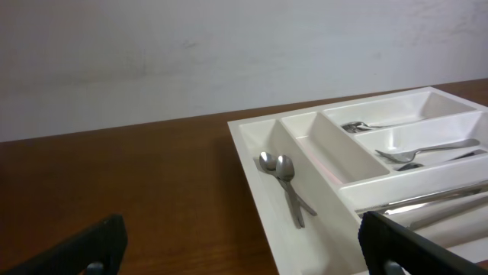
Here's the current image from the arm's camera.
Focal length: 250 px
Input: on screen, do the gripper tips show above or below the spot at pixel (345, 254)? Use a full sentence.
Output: In the 2D image, the gripper tips are above the spot at pixel (345, 254).
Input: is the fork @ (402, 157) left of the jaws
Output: no
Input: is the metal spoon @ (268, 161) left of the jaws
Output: no
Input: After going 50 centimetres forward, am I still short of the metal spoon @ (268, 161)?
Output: no
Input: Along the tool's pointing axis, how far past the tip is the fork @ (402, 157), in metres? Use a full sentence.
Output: The fork @ (402, 157) lies ahead of the gripper tips, along the gripper axis, by 0.268 metres.
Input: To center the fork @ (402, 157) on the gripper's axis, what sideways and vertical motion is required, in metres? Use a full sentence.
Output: Aligning the claw with the fork @ (402, 157) in gripper coordinates takes 0.251 metres to the right and 0.128 metres down.
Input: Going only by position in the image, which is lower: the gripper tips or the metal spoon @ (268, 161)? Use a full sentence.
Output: The gripper tips are lower in the image.
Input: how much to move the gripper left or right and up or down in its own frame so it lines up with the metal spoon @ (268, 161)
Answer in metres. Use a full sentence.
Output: Aligning the claw with the metal spoon @ (268, 161) in the gripper's own frame takes 0.039 metres to the right and 0.137 metres down.
